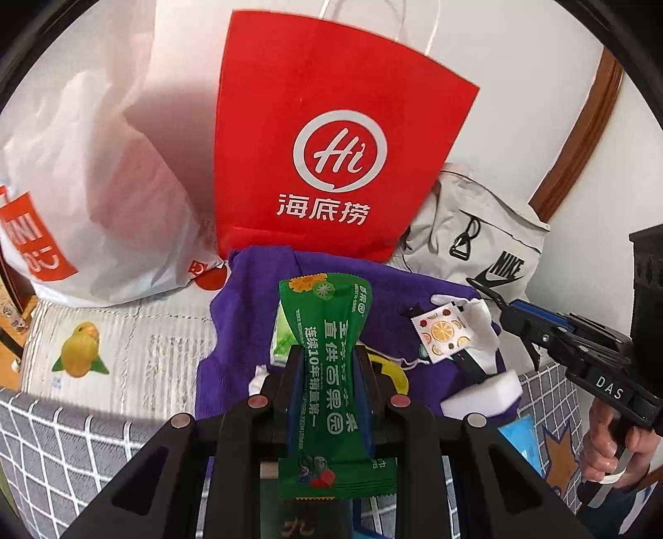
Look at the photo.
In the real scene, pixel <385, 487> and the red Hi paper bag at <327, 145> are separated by 24 cm, point to point.
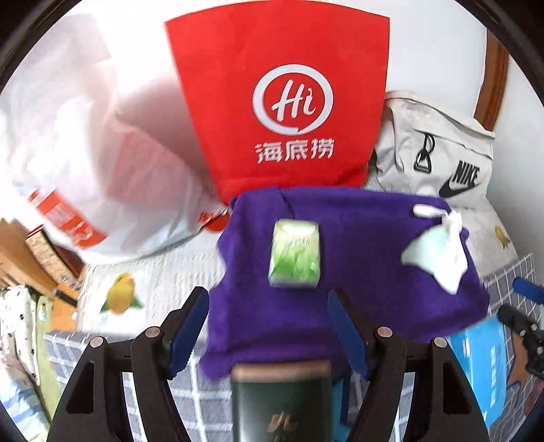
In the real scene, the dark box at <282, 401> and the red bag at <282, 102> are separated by 27 cm, point to point.
